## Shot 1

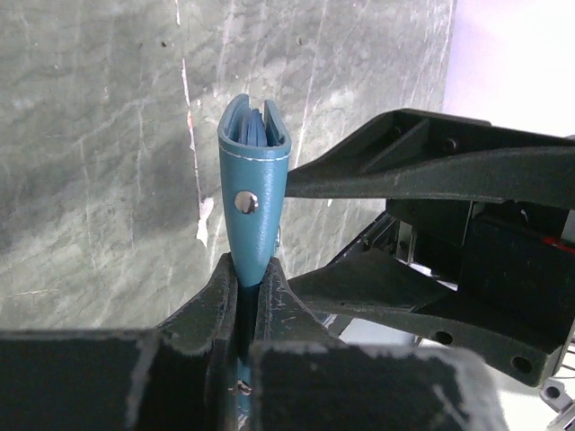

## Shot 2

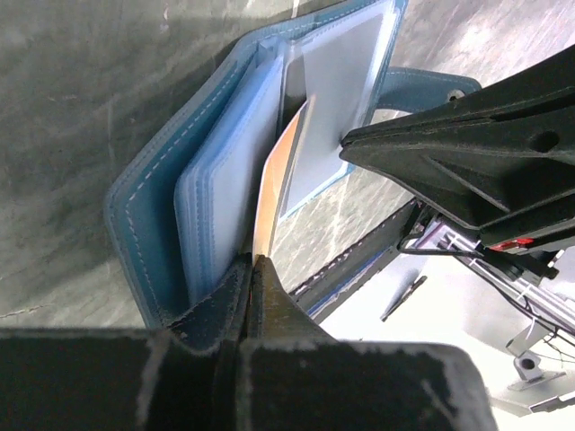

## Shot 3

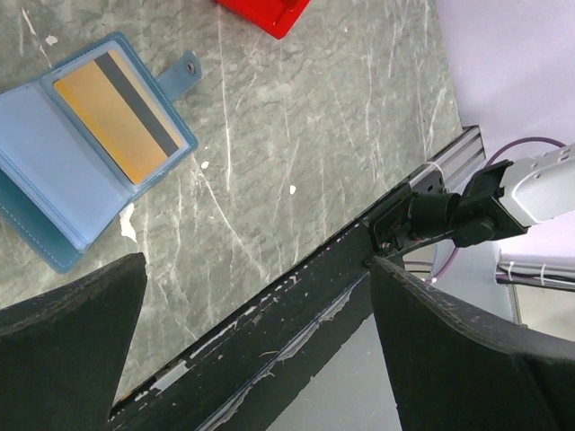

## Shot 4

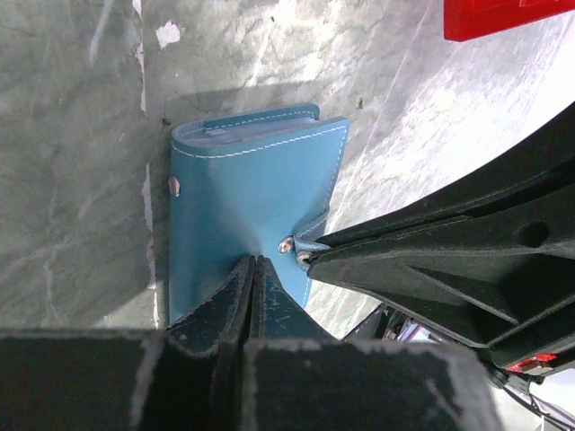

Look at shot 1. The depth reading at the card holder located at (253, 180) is 10.2 cm.
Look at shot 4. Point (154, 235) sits 13.1 cm from the camera.
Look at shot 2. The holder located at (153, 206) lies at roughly 9.4 cm from the camera.
